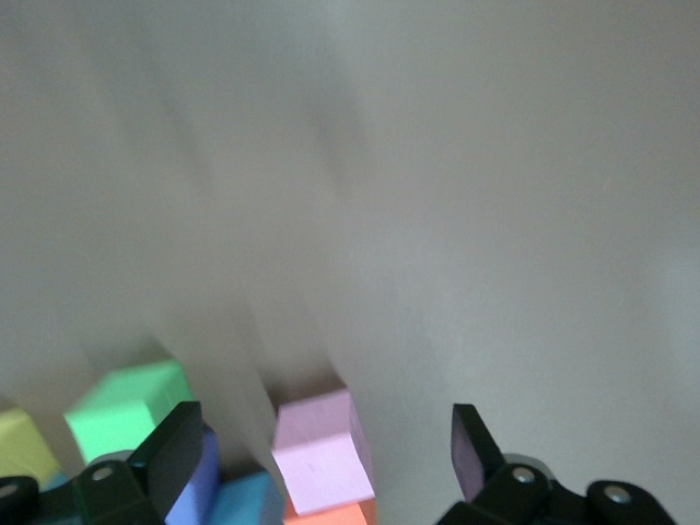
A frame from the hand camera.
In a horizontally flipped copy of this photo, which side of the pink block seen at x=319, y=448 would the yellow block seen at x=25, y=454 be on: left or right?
Right.
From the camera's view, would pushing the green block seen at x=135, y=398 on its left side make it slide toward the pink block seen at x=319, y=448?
Yes.
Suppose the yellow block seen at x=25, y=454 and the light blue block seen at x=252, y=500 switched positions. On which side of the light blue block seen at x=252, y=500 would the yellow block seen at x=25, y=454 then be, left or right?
Right.
